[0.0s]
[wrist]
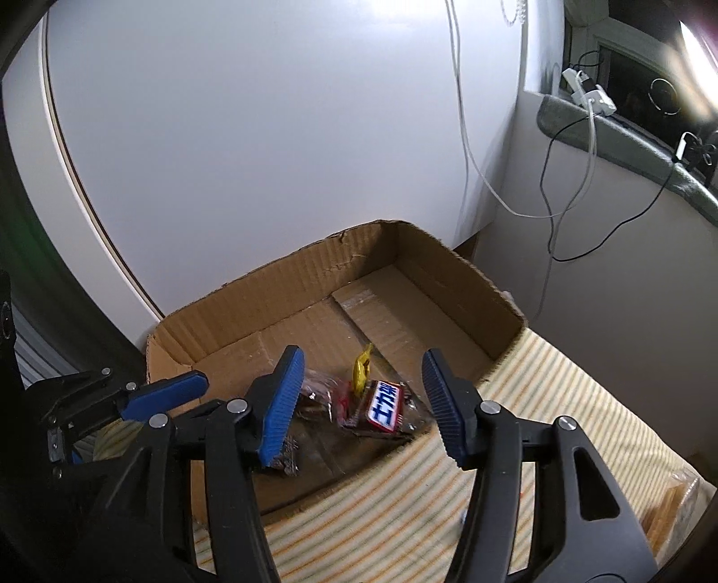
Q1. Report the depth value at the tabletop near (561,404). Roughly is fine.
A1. 18 centimetres.

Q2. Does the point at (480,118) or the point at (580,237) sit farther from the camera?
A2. The point at (580,237).

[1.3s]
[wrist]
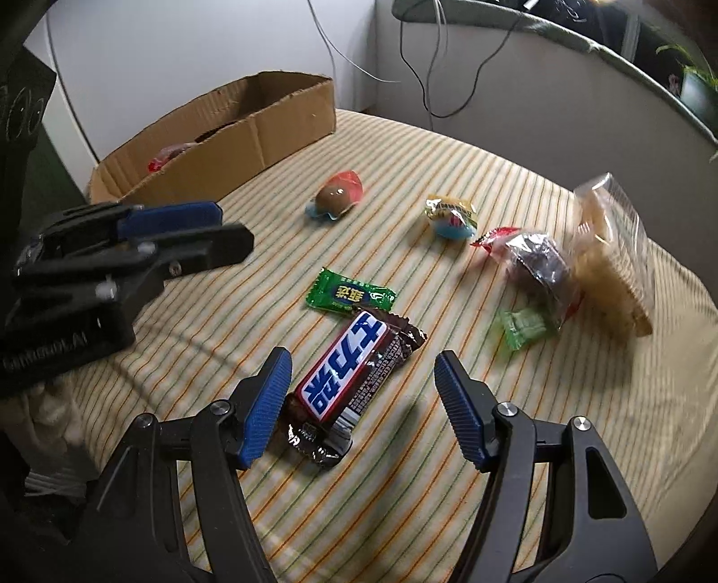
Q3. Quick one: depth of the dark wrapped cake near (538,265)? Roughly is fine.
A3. 14 centimetres.

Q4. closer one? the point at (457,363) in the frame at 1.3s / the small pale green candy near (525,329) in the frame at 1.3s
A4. The point at (457,363) in the frame at 1.3s.

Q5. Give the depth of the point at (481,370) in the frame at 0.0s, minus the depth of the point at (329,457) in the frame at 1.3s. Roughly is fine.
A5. 10 centimetres.

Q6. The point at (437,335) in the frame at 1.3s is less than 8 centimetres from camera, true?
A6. No.

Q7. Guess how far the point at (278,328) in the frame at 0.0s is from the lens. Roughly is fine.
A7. 25 centimetres.

